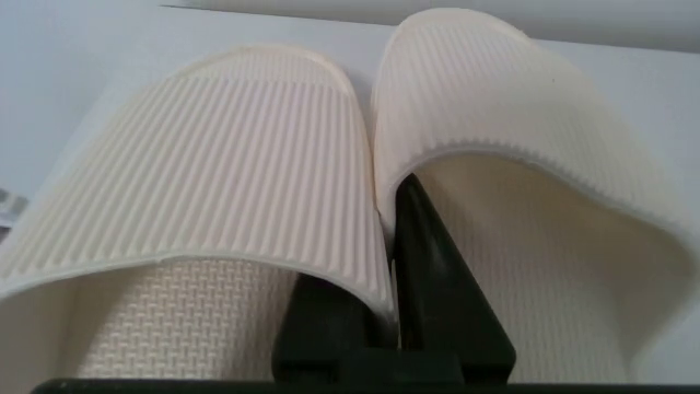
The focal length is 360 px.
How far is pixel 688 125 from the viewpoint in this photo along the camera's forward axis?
19.9 cm

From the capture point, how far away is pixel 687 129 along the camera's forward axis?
0.647 feet
